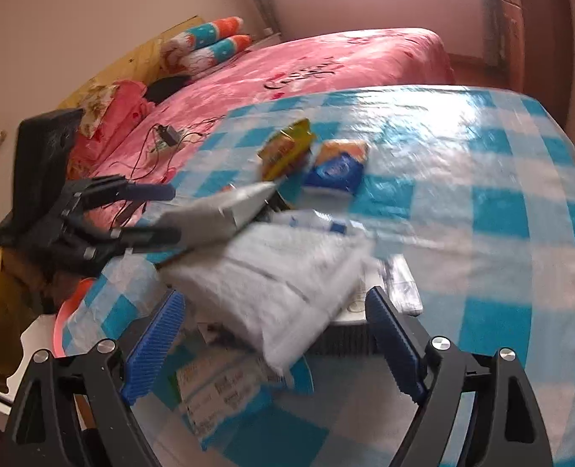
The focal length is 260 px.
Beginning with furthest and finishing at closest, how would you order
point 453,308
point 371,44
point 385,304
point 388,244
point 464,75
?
point 464,75 > point 371,44 > point 388,244 > point 453,308 > point 385,304

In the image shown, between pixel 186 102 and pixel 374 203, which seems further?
pixel 186 102

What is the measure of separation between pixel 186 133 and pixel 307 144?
709 millimetres

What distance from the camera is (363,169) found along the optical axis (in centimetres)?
25.3

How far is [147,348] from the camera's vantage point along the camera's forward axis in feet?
0.253

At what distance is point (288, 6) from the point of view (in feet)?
6.620

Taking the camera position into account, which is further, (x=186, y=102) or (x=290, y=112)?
(x=186, y=102)

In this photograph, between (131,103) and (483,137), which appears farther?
(131,103)

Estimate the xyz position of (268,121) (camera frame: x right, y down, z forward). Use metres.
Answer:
(-0.033, -0.198, 0.430)

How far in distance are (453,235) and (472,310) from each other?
0.065 m

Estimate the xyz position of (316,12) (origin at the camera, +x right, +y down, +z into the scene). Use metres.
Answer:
(0.324, -2.257, 1.952)

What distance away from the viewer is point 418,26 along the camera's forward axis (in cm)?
153.2

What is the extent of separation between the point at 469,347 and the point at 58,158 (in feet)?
1.016

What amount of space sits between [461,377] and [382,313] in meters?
0.046

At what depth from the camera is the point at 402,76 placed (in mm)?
689

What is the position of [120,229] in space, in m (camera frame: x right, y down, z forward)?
(-0.115, -0.001, 0.153)

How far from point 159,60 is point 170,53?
0.690 ft

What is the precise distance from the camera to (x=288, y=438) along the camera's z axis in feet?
0.437

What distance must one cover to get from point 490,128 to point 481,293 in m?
0.223

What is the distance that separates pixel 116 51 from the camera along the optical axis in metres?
1.475

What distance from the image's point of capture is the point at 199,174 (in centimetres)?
39.6

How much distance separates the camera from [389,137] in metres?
0.287

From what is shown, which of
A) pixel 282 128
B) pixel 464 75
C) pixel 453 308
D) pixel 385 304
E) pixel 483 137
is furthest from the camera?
pixel 464 75
